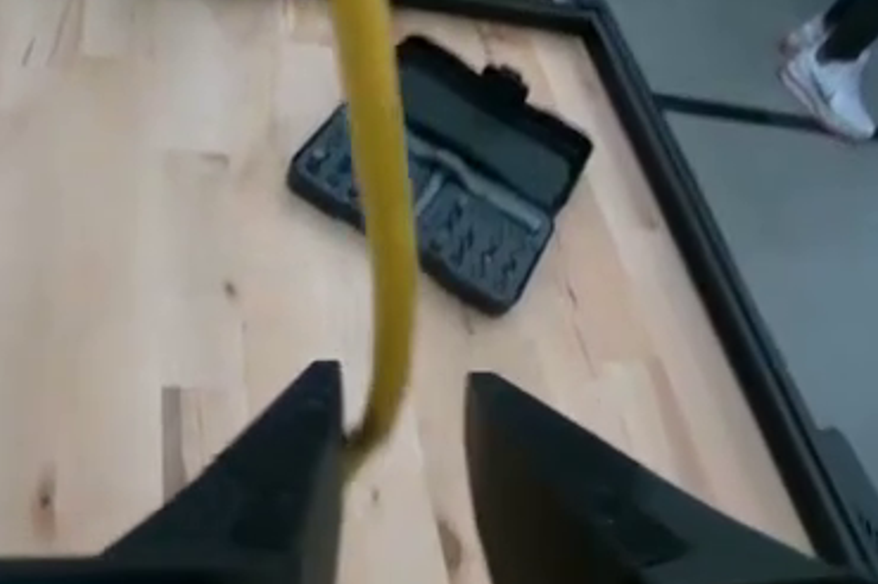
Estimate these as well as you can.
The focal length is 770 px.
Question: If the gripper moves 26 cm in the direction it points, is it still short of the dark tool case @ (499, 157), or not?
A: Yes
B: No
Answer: A

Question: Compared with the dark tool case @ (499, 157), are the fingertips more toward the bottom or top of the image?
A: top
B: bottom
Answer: B

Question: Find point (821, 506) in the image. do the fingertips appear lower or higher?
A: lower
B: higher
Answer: B

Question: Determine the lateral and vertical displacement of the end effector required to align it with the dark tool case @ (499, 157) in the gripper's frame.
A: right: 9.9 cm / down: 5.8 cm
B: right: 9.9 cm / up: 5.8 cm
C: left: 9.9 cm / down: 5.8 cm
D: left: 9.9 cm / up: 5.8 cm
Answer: A

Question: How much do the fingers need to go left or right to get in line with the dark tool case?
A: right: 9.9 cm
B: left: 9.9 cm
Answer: A

